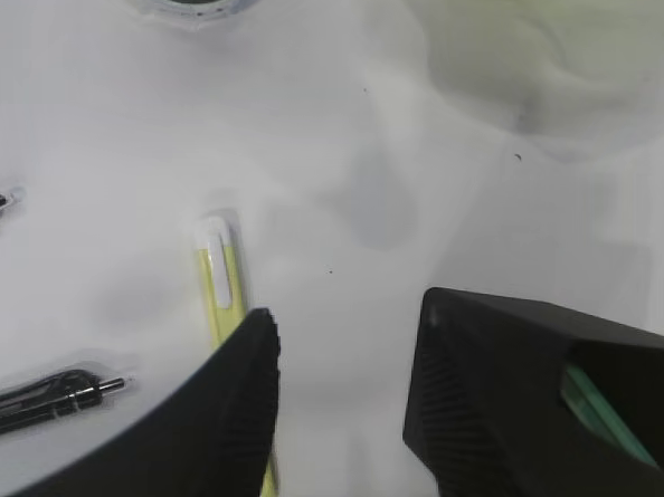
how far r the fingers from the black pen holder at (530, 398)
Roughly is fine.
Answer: About 2 in.
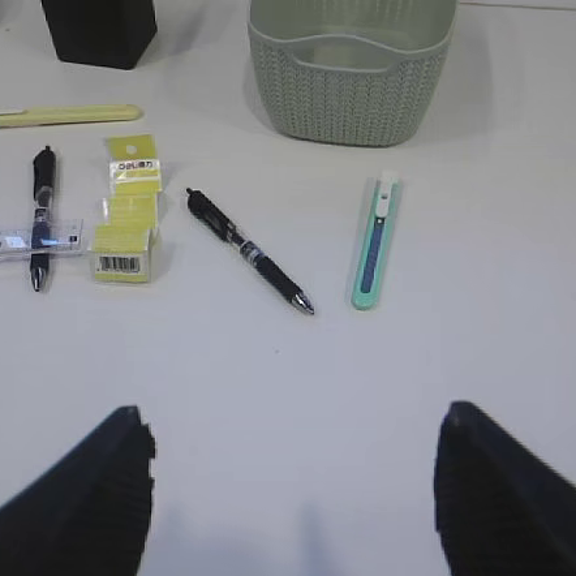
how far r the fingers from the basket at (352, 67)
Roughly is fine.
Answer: About 15 in.
